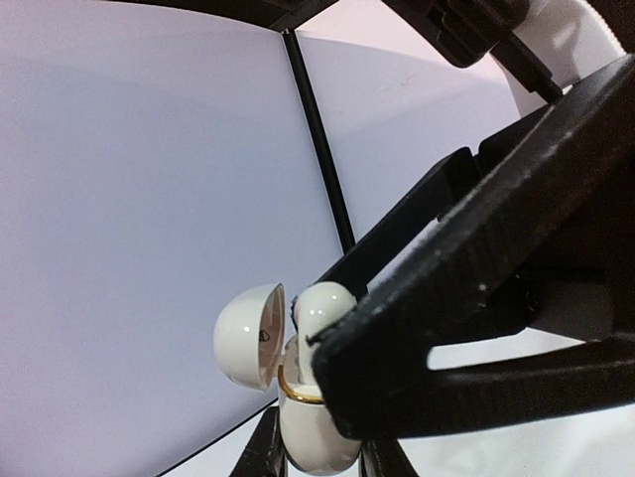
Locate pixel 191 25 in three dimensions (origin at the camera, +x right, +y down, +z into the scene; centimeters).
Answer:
(-28.1, -50.9, 66.6)

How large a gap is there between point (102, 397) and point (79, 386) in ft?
0.15

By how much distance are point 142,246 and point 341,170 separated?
578 millimetres

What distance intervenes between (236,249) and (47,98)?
1.593 feet

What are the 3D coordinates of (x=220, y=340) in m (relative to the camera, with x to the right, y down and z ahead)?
(-0.023, 0.026, 0.084)

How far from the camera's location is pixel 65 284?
17.50 inches

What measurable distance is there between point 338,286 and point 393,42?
2.749ft

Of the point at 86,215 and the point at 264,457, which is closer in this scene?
the point at 264,457

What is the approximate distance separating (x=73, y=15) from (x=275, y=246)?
0.68 m

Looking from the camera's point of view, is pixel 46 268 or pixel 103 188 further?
pixel 103 188

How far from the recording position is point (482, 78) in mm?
630

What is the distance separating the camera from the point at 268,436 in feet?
0.23

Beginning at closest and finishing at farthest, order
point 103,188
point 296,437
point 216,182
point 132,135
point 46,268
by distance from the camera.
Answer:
point 296,437, point 46,268, point 103,188, point 132,135, point 216,182

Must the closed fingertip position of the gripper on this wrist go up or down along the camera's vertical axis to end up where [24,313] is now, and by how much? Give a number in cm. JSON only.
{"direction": "down", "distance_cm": 5.9}

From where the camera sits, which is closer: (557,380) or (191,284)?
(557,380)

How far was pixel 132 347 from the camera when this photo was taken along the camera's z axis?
51.4 cm

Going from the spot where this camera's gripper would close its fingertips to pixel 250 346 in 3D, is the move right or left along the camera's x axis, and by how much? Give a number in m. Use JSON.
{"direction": "left", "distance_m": 0.017}

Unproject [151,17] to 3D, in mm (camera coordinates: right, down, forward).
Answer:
(-351, -491, 586)

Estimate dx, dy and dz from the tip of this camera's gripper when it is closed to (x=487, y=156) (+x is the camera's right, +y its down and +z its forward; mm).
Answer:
(54, -80, 4)

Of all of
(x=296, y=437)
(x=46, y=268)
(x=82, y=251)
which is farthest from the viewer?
(x=82, y=251)

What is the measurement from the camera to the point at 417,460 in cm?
38.1

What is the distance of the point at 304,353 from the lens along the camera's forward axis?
0.259ft

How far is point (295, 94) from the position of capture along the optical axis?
0.91 meters

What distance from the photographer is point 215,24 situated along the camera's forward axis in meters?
0.72

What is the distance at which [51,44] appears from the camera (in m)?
0.43

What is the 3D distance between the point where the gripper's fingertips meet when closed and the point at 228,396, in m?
0.63
